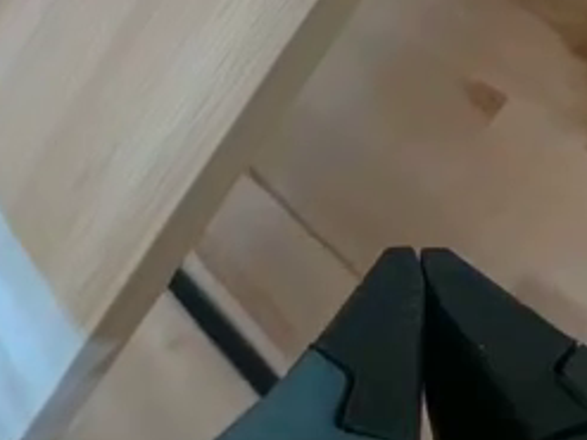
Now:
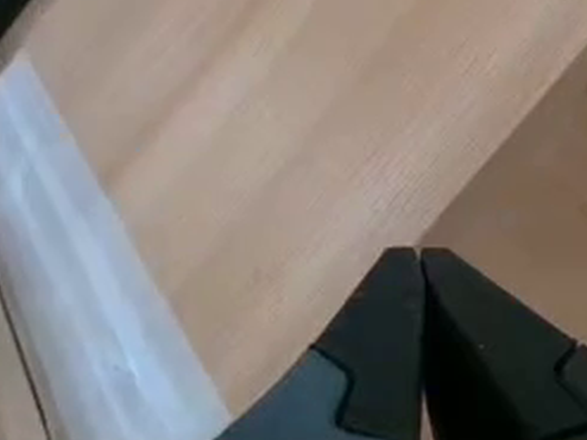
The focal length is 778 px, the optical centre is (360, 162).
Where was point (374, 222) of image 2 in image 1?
[198, 100]
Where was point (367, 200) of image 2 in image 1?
[190, 78]
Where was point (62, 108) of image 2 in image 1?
out of view
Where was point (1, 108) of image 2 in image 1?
out of view
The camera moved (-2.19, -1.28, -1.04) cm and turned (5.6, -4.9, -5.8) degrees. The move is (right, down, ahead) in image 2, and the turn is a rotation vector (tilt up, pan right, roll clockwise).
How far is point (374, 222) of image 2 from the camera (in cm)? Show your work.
In image 1: (198, 100)
Lens distortion: small
With the camera's turn undone = (198, 100) rotated by (-5.6, 4.9, 5.8) degrees = (270, 164)
Shift in x = 270 - 374 = -104 px
Pixels from centre = 270 - 360 = -90 px
Depth = (focal length × move right - pixels from centre × move ahead) / shift = (778 × (-2.19) - (-90) × (-1.04)) / (-104) = (-1703.82 - 93.6) / (-104) = -1797.42 / (-104) = 17.3 cm
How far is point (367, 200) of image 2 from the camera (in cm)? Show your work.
In image 1: (190, 78)
Lens distortion: small
With the camera's turn undone = (190, 78) rotated by (-5.6, 4.9, 5.8) degrees = (265, 142)
Shift in x = 265 - 367 = -102 px
Pixels from centre = 265 - 360 = -95 px
Depth = (focal length × move right - pixels from centre × move ahead) / shift = (778 × (-2.19) - (-95) × (-1.04)) / (-102) = (-1703.82 - 98.8) / (-102) = -1802.62 / (-102) = 17.7 cm
